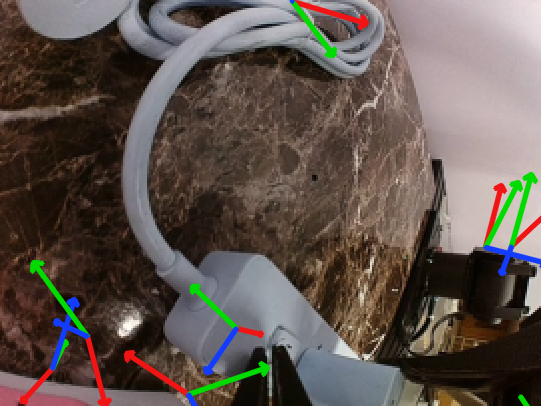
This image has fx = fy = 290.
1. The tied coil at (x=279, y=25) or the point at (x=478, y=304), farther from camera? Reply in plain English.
Of the tied coil at (x=279, y=25) and the point at (x=478, y=304), the camera is farther from the point at (x=478, y=304).
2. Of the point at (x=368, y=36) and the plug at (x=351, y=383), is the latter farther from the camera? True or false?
False.
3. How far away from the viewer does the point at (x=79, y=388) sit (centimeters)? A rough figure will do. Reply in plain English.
The distance between the camera and the point at (x=79, y=388) comes out to 7cm.
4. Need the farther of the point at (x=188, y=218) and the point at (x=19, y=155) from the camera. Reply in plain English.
Of the point at (x=188, y=218) and the point at (x=19, y=155), the one farther from the camera is the point at (x=188, y=218).
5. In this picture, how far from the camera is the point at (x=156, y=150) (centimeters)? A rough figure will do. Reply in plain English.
The image puts the point at (x=156, y=150) at a depth of 10cm.
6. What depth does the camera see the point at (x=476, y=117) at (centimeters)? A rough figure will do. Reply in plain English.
Relative to the camera, the point at (x=476, y=117) sits at a depth of 37cm.
